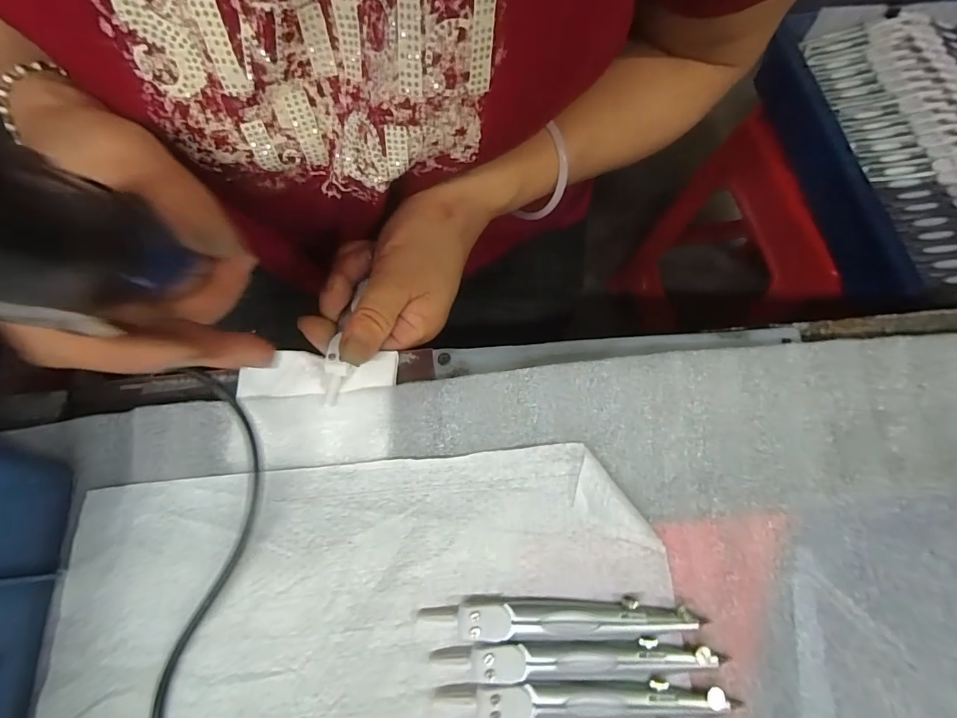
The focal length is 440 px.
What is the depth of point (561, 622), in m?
0.197
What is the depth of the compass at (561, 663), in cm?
19.5
